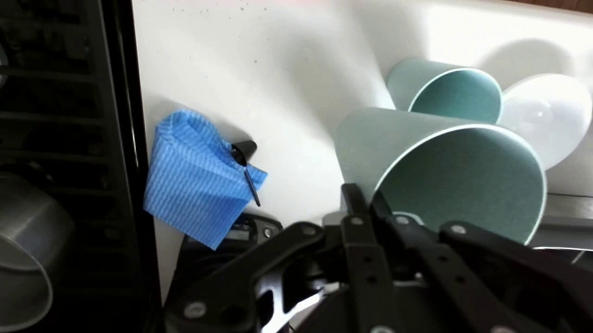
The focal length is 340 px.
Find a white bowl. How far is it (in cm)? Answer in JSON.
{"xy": [546, 101], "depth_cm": 43.0}
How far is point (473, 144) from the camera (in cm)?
20.3
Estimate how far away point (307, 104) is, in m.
0.432
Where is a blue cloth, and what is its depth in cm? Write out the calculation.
Location: (198, 195)
Opposite edges: (152, 147), (241, 212)
Apparent size = √((241 − 152)² + (212 − 147)²) = 110 px
Physical size ≈ 14.7 cm
Depth = focal length × physical size ÷ apparent size = 340 × 14.7 ÷ 110 = 45.4 cm
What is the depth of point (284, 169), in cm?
47.9
